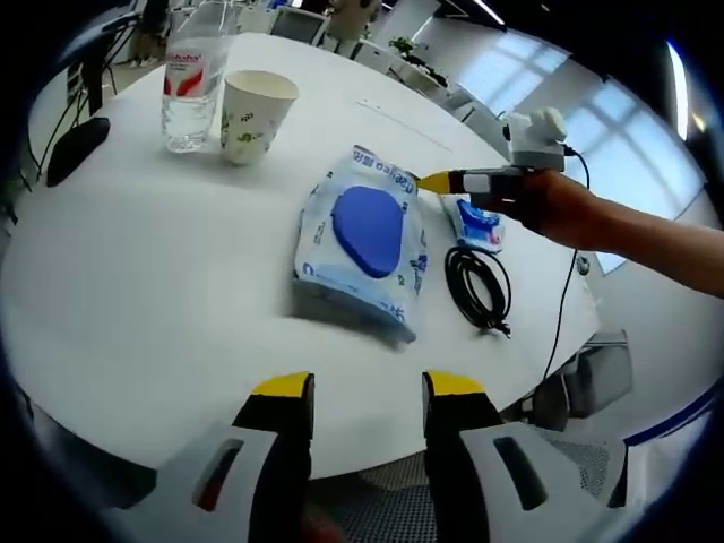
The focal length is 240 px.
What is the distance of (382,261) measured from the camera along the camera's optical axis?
19.9cm

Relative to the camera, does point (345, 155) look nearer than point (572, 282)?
Yes

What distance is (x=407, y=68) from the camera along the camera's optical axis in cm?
240.1

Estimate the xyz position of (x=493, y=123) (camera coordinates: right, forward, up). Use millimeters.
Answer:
(958, 1406, 1123)

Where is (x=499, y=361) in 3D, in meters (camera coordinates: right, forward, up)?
(0.156, 0.242, -0.110)

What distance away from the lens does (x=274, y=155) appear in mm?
217

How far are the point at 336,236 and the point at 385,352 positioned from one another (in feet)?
0.323

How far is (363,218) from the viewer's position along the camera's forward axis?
213 millimetres

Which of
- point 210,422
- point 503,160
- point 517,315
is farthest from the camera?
point 503,160

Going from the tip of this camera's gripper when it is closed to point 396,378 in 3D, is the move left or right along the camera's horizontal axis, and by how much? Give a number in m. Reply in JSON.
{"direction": "right", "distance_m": 0.023}

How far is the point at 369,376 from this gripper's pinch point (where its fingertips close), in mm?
43

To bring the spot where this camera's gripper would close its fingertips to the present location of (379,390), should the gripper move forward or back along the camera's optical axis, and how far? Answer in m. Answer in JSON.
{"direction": "forward", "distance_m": 0.032}

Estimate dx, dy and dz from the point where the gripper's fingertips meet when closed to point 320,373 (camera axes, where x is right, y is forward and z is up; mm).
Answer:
(-29, 19, -17)

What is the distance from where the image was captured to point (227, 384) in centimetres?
11.0

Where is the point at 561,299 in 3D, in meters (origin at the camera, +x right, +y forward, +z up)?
(0.530, 0.499, -0.081)

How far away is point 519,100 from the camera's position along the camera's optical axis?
7.138 ft

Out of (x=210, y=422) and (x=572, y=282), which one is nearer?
(x=210, y=422)

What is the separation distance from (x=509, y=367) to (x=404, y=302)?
185 millimetres

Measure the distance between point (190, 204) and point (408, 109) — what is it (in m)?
0.658

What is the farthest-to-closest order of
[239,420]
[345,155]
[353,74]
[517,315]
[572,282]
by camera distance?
[572,282] → [353,74] → [517,315] → [345,155] → [239,420]

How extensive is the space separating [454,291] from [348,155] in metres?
0.196

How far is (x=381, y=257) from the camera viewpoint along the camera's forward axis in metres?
0.201

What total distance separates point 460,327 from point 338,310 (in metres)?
0.136

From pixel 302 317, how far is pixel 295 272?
3.1 centimetres

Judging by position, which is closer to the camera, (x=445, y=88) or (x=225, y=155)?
(x=225, y=155)

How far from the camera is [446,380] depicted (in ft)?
0.308

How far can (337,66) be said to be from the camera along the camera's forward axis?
21.55 inches
